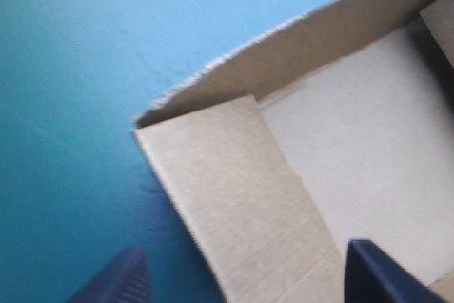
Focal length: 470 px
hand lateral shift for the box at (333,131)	right 3in
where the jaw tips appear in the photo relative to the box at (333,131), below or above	below
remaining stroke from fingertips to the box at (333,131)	9in
